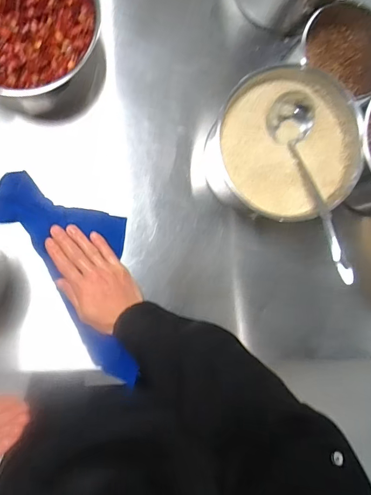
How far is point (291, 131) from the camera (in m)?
0.489
